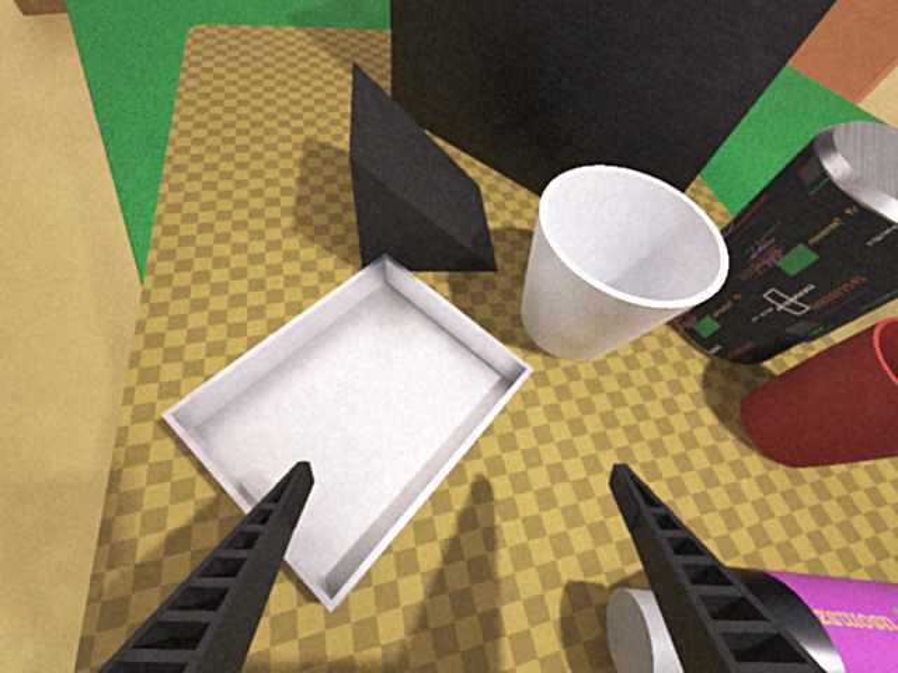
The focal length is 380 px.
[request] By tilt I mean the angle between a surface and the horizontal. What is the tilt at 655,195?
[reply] 82 degrees.
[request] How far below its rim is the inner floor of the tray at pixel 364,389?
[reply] 0.02 m.
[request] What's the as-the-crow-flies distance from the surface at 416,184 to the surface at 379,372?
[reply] 0.10 m.
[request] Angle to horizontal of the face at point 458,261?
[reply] 90 degrees.
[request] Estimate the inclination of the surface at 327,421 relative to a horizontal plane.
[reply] 0 degrees.
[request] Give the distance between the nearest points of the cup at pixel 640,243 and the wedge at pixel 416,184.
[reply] 0.02 m.
